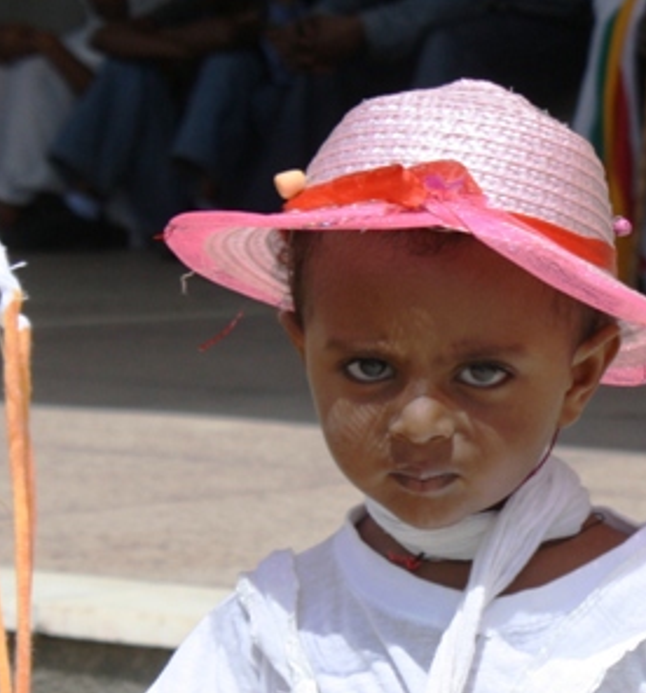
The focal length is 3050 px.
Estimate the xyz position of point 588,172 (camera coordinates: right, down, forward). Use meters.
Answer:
(0.20, -0.13, 2.27)

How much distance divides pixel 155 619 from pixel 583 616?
6.71ft

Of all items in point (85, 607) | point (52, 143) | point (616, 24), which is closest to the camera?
point (85, 607)

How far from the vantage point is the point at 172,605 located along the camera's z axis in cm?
427

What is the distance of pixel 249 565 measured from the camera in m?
4.72

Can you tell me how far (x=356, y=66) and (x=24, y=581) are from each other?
9.37 m

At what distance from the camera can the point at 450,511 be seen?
219 cm

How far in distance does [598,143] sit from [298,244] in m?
8.01

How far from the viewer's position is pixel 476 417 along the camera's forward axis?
217cm

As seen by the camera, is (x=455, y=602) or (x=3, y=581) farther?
(x=3, y=581)

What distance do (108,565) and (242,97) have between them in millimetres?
7043

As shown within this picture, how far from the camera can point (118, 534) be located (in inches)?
200

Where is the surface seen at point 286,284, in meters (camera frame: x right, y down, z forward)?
(-0.03, -0.05, 2.42)

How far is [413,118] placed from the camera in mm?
2225

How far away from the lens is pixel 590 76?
1023 cm

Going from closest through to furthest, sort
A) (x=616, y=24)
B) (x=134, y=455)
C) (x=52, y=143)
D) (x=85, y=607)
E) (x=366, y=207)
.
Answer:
(x=366, y=207), (x=85, y=607), (x=134, y=455), (x=616, y=24), (x=52, y=143)

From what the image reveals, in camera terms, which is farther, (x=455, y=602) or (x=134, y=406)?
(x=134, y=406)

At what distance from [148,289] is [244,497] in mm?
5304

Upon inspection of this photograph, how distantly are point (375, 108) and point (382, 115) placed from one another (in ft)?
0.07

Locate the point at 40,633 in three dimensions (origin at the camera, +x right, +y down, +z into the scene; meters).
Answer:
(-0.40, 0.41, 4.32)

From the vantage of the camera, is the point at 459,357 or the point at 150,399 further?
the point at 150,399

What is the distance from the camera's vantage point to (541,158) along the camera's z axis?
87.4 inches

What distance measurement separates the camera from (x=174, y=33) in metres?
11.9
